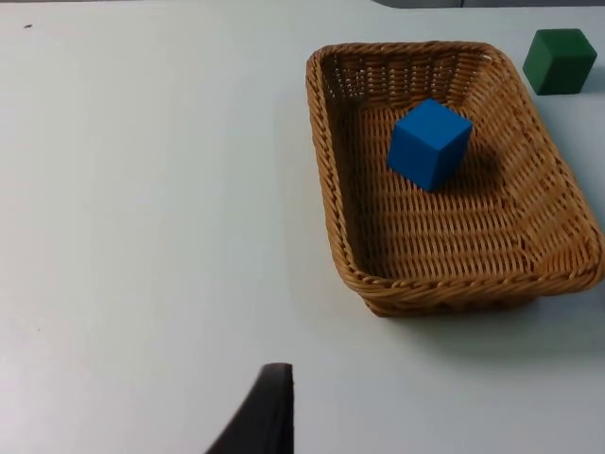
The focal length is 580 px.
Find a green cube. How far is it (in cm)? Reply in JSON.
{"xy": [560, 61], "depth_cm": 61.6}
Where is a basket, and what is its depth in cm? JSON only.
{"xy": [445, 180], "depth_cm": 54.4}
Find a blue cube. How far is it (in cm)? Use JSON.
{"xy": [428, 144], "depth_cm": 49.8}
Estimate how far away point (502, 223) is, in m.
0.51
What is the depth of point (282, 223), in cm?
52.2
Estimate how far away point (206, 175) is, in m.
0.56
